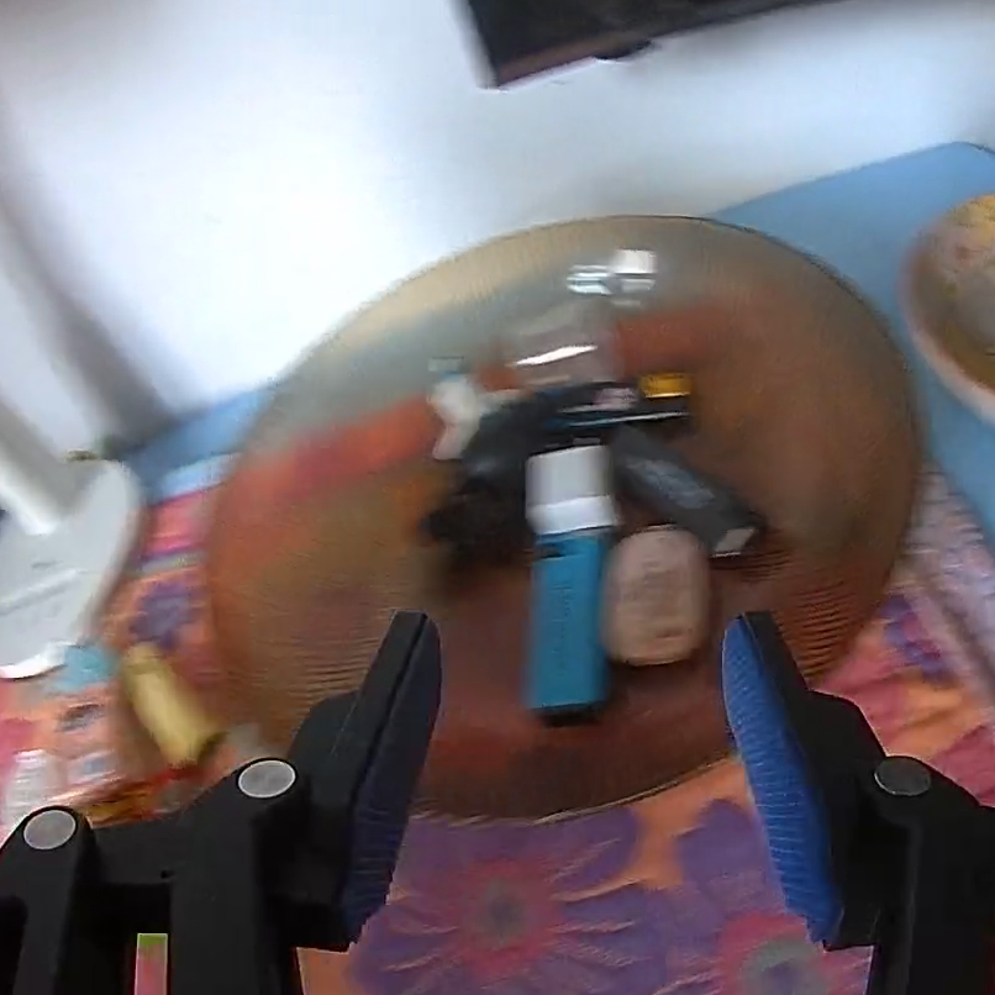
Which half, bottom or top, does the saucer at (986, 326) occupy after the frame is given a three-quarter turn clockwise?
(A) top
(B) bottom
(A)
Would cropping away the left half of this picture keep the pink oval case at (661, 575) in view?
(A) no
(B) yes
(B)
